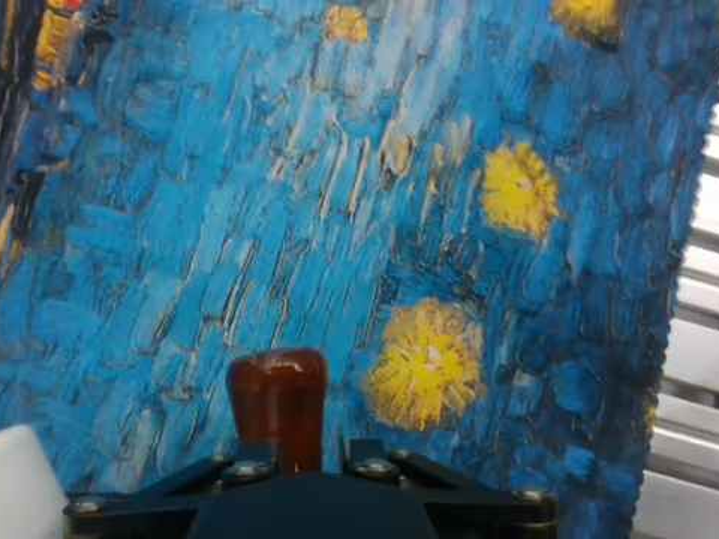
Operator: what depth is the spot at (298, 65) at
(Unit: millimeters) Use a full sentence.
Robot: In this image, the depth of the spot at (298, 65) is roughly 354 millimeters.
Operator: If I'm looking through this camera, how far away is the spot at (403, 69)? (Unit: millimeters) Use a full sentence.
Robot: The distance between the lens and the spot at (403, 69) is 359 millimeters.
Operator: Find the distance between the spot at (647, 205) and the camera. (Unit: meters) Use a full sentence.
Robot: The camera is separated from the spot at (647, 205) by 0.367 meters.
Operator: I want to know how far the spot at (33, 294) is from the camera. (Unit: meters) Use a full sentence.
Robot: The spot at (33, 294) lies at roughly 0.330 meters from the camera.
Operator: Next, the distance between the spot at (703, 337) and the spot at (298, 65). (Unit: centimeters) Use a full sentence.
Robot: Measured in 3D, the distance from the spot at (703, 337) to the spot at (298, 65) is 25.5 centimeters.
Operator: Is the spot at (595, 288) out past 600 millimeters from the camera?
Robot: No.
